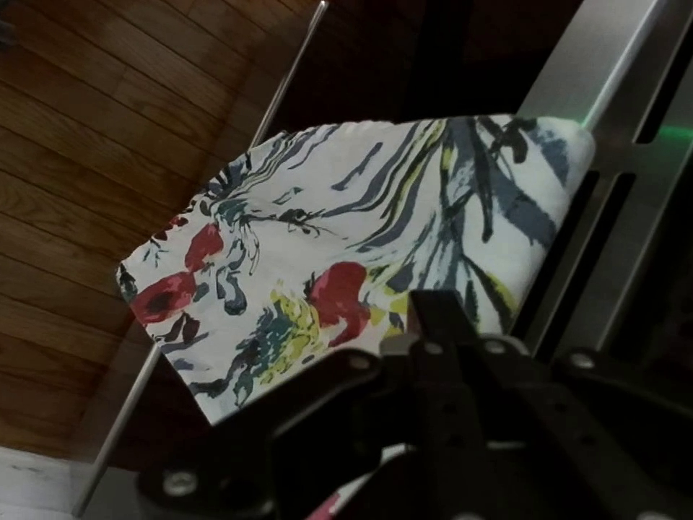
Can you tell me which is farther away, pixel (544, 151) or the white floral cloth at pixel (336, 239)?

I think the white floral cloth at pixel (336, 239).

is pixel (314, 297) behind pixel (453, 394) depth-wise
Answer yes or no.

yes

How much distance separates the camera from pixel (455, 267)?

Estimated at 21 cm.

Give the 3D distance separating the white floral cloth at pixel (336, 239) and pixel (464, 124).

Around 9 cm, point to point.

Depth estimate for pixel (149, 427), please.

Around 90 cm.

